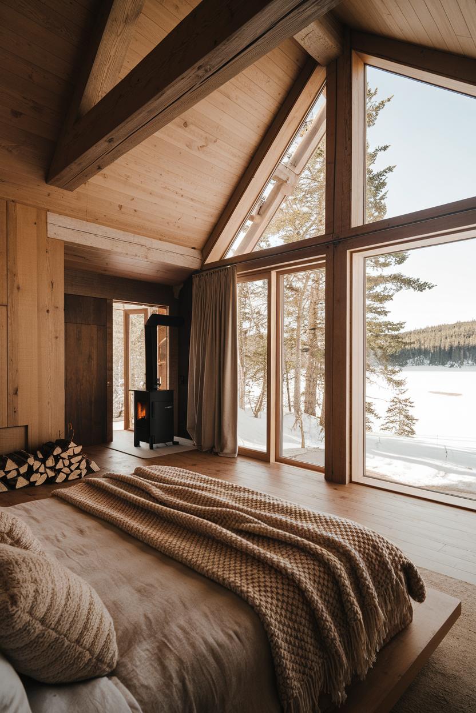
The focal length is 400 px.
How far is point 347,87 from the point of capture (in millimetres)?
4012

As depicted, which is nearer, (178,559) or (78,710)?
(78,710)

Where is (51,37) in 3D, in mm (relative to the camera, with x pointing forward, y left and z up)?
(3174, 1471, 2520)

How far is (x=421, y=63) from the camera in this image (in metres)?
3.48

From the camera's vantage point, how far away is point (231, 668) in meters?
1.02

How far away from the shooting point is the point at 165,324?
19.4ft

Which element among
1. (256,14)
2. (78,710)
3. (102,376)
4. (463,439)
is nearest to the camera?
(78,710)

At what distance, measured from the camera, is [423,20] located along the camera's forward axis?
3148 mm

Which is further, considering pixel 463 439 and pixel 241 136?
pixel 241 136

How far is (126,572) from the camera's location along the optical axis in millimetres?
1297

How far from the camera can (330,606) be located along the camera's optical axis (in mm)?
1252

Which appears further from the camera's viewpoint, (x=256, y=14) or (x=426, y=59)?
(x=426, y=59)

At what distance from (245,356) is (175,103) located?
10.4ft

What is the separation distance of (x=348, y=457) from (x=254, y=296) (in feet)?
7.62

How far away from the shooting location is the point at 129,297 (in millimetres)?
6109

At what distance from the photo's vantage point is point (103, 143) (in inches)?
119

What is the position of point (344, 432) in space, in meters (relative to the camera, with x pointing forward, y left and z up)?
(3.93, -1.04, -0.75)

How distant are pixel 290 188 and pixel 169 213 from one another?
1.51 m

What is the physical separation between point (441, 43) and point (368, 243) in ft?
5.33

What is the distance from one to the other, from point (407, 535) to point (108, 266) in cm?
464

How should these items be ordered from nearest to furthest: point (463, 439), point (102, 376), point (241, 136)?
point (463, 439) < point (241, 136) < point (102, 376)

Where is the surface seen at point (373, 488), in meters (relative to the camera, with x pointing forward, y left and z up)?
(3.79, -1.28, -1.25)

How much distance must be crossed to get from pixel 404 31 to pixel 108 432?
18.8 feet
